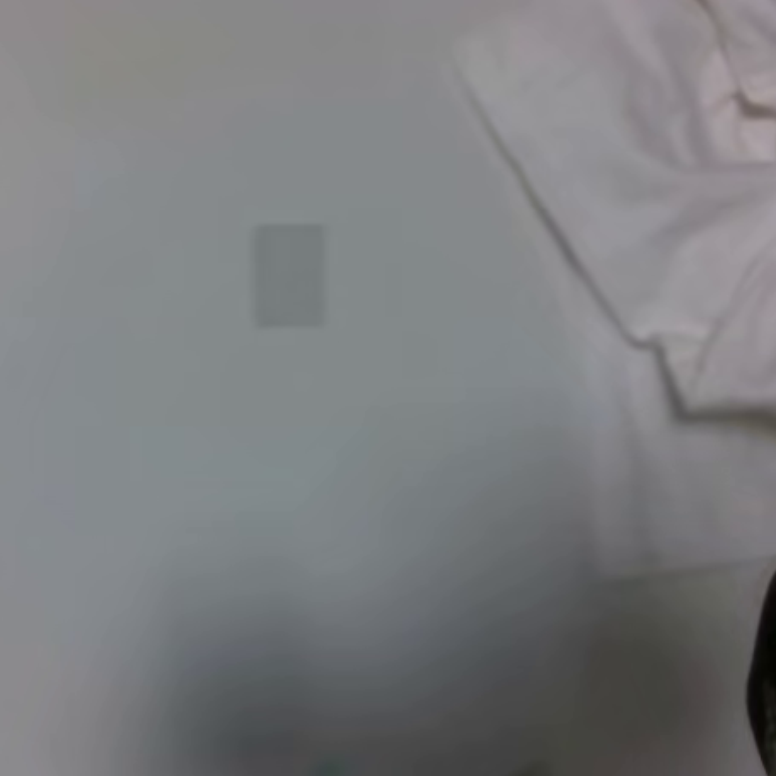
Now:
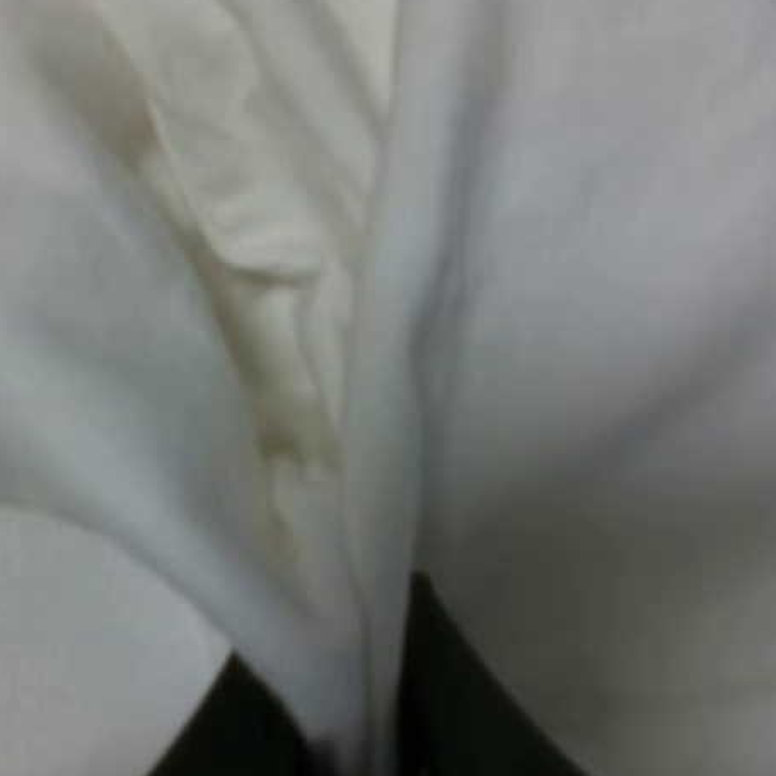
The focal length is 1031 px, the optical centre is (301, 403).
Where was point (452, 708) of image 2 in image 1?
on the gripper
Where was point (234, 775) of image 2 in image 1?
on the gripper
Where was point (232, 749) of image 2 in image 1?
on the gripper
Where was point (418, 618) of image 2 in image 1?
on the gripper
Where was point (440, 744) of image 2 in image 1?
on the gripper
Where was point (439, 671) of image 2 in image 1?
on the gripper
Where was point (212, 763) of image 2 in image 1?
on the gripper
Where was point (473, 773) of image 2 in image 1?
on the gripper
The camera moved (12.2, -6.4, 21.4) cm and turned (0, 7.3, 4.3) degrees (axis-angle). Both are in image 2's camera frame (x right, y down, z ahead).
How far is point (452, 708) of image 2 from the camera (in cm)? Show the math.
Same point in image 1: it moves with the camera, so can't triangulate
Estimated depth: about 9.3 cm
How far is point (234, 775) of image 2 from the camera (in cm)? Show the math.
Same point in image 1: it moves with the camera, so can't triangulate
Estimated depth: about 8.3 cm
